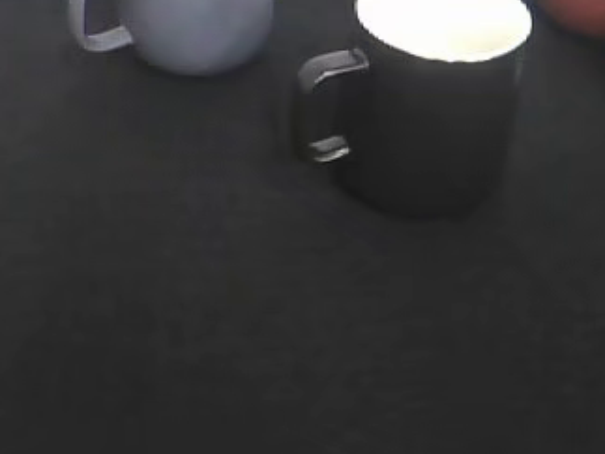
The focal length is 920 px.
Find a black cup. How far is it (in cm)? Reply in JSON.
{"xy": [414, 145], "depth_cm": 44.3}
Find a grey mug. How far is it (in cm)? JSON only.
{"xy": [195, 0], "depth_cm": 50.0}
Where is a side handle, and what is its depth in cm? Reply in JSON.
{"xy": [336, 64], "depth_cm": 43.9}
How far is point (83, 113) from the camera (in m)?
0.503
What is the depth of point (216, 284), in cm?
41.3
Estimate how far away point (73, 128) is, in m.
0.492
